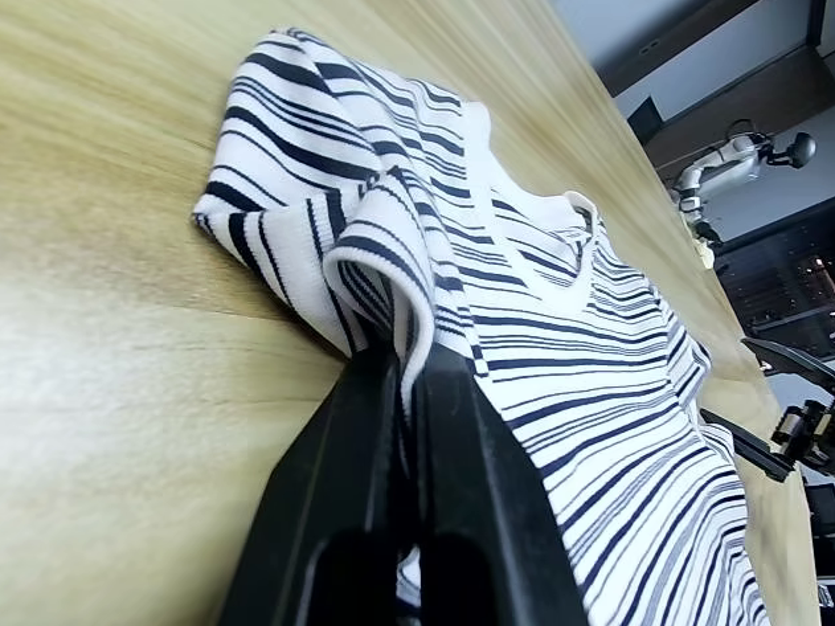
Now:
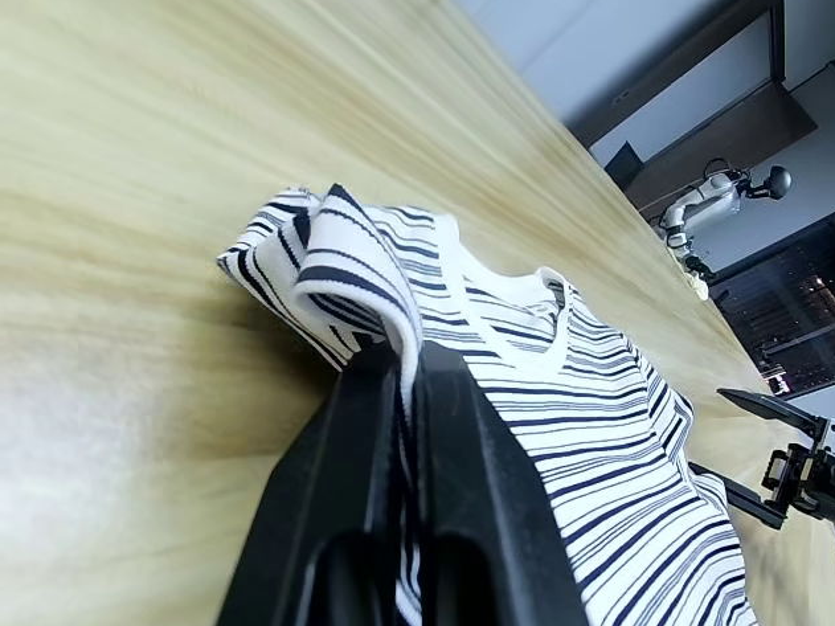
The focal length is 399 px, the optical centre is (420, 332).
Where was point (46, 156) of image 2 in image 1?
out of view
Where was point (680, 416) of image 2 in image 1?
[698, 364]
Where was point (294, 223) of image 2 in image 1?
on the gripper
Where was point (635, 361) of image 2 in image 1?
[657, 304]
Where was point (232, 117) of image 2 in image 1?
out of view
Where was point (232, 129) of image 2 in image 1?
out of view
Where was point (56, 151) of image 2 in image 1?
out of view
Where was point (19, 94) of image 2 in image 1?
out of view
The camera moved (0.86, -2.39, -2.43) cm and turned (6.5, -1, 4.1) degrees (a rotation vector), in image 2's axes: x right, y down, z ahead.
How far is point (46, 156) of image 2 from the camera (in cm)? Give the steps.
Match in image 1: out of view, so can't triangulate
Estimated depth ≈ 10.3 cm
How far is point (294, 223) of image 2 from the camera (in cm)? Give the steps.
Match in image 1: it moves with the camera, so can't triangulate
Estimated depth ≈ 8.9 cm
